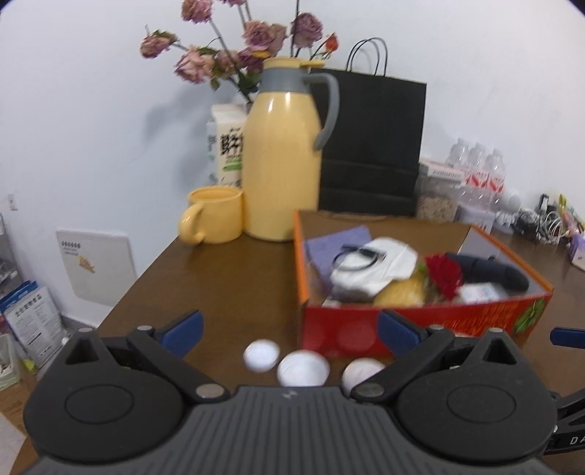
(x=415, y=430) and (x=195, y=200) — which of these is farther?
(x=195, y=200)

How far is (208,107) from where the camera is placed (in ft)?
2.025

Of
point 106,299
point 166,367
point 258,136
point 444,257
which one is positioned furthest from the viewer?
point 106,299

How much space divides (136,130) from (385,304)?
0.771 m

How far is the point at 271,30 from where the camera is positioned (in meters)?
0.359

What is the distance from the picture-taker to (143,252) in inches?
32.24

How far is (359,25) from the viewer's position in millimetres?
496

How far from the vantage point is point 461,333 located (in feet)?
0.747

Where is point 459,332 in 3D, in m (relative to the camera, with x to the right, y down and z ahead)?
(0.168, 0.088, 0.226)

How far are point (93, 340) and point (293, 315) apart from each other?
244 millimetres

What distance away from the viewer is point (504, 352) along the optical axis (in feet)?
0.224

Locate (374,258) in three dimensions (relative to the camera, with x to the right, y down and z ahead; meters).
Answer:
(0.091, 0.016, 0.288)

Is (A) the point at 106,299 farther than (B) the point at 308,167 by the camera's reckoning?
Yes

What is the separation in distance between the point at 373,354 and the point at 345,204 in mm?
400

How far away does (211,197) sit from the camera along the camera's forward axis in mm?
489

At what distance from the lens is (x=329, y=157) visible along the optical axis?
555 mm

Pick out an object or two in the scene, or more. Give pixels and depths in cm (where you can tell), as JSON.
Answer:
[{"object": "box", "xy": [420, 322]}, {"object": "yellow flask", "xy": [281, 160], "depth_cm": 41.5}, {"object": "brown table", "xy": [227, 277], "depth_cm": 36.3}]

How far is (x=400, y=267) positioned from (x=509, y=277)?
0.154 meters
